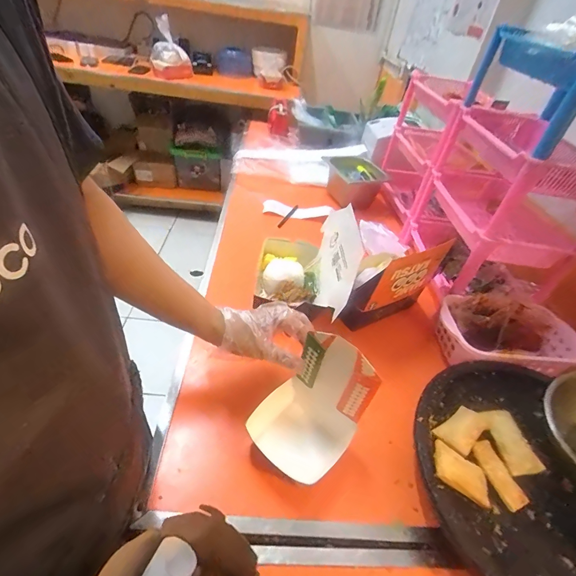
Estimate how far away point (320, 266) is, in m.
0.610
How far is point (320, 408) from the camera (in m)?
0.391
